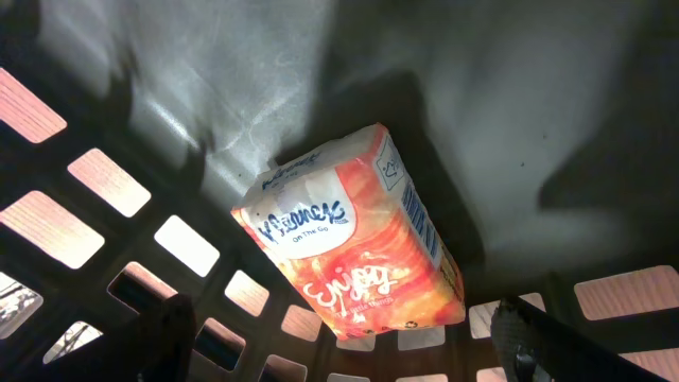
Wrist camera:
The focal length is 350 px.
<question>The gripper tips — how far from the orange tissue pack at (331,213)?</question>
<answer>Looks like 0.028 metres.</answer>
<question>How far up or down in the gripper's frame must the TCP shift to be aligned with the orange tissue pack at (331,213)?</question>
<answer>Move the gripper 0.022 metres up.</answer>
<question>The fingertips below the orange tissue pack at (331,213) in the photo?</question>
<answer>Yes.</answer>
